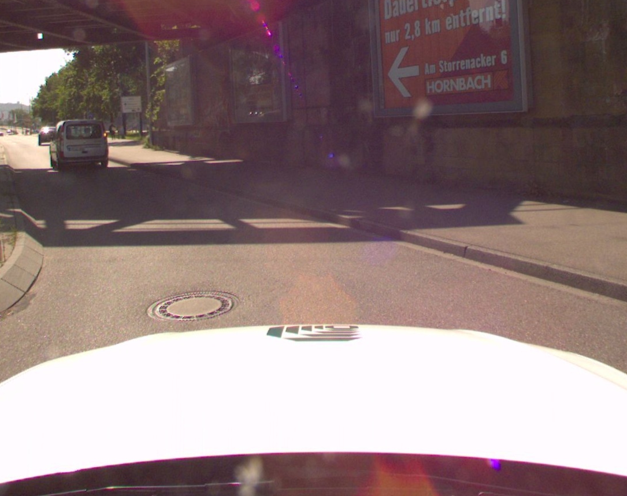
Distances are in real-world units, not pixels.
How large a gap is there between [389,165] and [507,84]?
375 cm

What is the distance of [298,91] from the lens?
50.2ft

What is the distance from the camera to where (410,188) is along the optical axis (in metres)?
11.0

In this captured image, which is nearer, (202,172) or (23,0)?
(23,0)

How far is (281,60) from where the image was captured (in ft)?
49.3

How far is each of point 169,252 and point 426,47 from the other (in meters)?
6.18

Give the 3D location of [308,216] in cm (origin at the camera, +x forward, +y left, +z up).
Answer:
(921, 9, 52)

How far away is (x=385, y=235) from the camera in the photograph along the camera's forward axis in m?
7.45

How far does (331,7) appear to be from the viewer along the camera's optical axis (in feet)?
43.1

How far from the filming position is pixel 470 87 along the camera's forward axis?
943cm

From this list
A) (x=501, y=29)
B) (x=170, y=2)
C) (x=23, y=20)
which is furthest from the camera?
(x=23, y=20)

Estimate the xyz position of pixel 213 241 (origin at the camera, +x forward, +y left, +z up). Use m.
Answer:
(7.78, 1.36, 0.10)

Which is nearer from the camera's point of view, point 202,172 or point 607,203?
point 607,203

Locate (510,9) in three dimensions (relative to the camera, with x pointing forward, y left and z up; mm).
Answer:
(8303, -3127, 3647)

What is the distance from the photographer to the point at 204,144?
22604mm

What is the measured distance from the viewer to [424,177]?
1123 centimetres

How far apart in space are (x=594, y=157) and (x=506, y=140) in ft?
5.23

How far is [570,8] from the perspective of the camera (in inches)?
307

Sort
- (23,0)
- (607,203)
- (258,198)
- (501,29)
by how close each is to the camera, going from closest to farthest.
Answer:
(607,203) → (501,29) → (258,198) → (23,0)

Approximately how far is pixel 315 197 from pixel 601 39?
5.53 metres

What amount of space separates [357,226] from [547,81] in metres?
3.76

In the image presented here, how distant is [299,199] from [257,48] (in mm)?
7998

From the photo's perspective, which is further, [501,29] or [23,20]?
[23,20]
